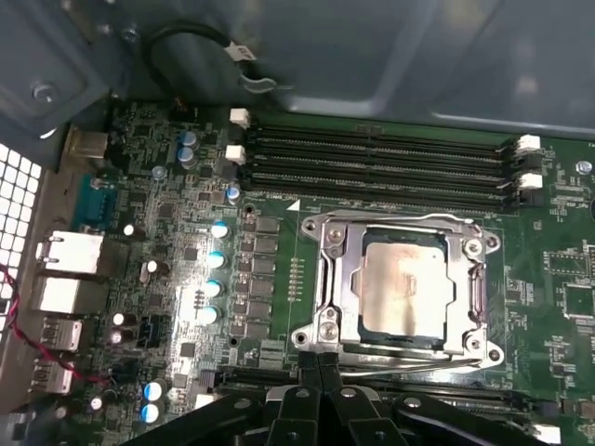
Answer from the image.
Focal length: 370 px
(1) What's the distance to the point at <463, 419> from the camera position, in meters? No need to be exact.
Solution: Depth: 0.10m.
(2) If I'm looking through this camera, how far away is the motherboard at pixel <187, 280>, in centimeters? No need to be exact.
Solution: Roughly 18cm from the viewpoint.
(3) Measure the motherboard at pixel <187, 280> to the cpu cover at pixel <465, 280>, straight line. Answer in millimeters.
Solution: Roughly 136mm.
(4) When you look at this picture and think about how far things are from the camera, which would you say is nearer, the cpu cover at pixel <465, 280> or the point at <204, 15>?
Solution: It looks like the point at <204, 15> is nearer.
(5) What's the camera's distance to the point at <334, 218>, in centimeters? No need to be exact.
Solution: 19cm.
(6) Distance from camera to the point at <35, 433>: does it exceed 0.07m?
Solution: yes
